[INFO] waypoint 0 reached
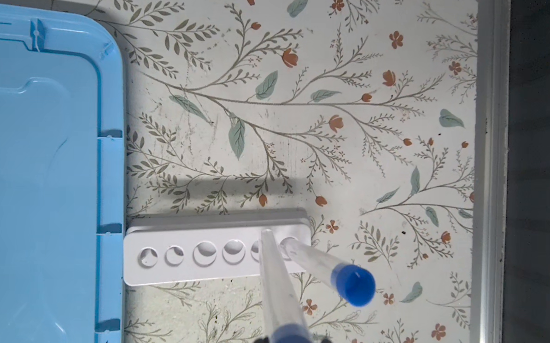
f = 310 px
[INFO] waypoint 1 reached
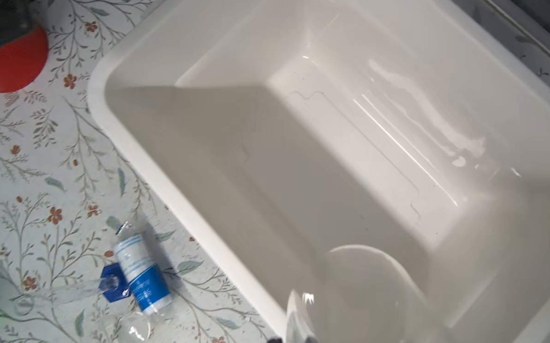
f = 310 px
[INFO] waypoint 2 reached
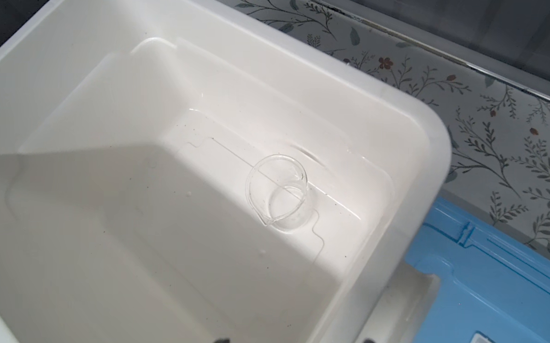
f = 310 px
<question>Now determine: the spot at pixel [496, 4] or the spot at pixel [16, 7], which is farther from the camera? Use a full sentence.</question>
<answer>As for the spot at pixel [496, 4] and the spot at pixel [16, 7], the farther away is the spot at pixel [16, 7].</answer>
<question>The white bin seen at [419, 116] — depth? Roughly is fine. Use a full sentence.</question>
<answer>The depth of the white bin seen at [419, 116] is 0.17 meters.</answer>
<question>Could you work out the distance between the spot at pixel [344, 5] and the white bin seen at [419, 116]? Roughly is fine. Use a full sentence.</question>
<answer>Between the spot at pixel [344, 5] and the white bin seen at [419, 116], the distance is 0.34 meters.</answer>
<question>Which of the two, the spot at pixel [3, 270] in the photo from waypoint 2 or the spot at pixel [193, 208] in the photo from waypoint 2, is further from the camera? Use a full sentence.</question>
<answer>When the spot at pixel [3, 270] in the photo from waypoint 2 and the spot at pixel [193, 208] in the photo from waypoint 2 are compared by camera distance, the farther is the spot at pixel [193, 208] in the photo from waypoint 2.</answer>
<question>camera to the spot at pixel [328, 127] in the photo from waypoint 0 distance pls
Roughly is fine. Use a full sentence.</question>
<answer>The picture puts the spot at pixel [328, 127] in the photo from waypoint 0 at a depth of 0.31 meters.</answer>
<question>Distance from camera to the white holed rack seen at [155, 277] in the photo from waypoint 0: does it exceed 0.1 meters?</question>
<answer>Yes</answer>
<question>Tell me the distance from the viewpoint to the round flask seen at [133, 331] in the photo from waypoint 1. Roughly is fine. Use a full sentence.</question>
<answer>The distance between the lens and the round flask seen at [133, 331] in the photo from waypoint 1 is 0.36 meters.</answer>
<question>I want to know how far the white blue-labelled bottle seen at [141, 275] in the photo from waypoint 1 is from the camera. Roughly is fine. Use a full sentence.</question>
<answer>The white blue-labelled bottle seen at [141, 275] in the photo from waypoint 1 lies at roughly 0.34 meters from the camera.</answer>
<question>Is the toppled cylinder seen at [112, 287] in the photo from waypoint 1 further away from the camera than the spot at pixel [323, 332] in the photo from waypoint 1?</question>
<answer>Yes</answer>
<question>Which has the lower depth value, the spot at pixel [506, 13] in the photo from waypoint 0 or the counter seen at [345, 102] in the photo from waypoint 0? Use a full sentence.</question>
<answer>Looking at the spot at pixel [506, 13] in the photo from waypoint 0 and the counter seen at [345, 102] in the photo from waypoint 0, the camera sits closer to the counter seen at [345, 102] in the photo from waypoint 0.</answer>
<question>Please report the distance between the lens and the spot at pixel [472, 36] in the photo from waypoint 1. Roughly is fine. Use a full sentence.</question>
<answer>The range from the camera to the spot at pixel [472, 36] in the photo from waypoint 1 is 0.21 meters.</answer>
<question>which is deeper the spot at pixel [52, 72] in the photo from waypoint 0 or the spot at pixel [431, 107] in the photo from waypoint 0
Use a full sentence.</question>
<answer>Between the spot at pixel [52, 72] in the photo from waypoint 0 and the spot at pixel [431, 107] in the photo from waypoint 0, the greater distance from the camera belongs to the spot at pixel [431, 107] in the photo from waypoint 0.</answer>
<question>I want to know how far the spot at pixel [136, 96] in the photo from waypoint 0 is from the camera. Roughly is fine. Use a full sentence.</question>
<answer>The z-distance from the camera to the spot at pixel [136, 96] in the photo from waypoint 0 is 0.28 meters.</answer>
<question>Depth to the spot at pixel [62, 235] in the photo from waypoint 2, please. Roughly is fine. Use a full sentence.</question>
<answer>From where the picture was taken, the spot at pixel [62, 235] in the photo from waypoint 2 is about 0.31 meters away.</answer>
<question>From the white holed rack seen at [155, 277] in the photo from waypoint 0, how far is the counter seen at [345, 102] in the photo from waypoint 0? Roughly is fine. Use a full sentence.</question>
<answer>distance from the white holed rack seen at [155, 277] in the photo from waypoint 0 to the counter seen at [345, 102] in the photo from waypoint 0 is roughly 0.22 meters</answer>
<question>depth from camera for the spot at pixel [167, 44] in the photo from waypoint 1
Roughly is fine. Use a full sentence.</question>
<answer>The estimated depth of the spot at pixel [167, 44] in the photo from waypoint 1 from the camera is 0.25 meters.</answer>
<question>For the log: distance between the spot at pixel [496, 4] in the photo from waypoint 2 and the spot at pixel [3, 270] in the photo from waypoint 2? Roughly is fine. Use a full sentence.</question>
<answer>The real-world distance between the spot at pixel [496, 4] in the photo from waypoint 2 and the spot at pixel [3, 270] in the photo from waypoint 2 is approximately 0.50 meters.</answer>
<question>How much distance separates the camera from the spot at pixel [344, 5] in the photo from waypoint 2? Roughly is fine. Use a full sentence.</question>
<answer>The depth of the spot at pixel [344, 5] in the photo from waypoint 2 is 0.45 meters.</answer>
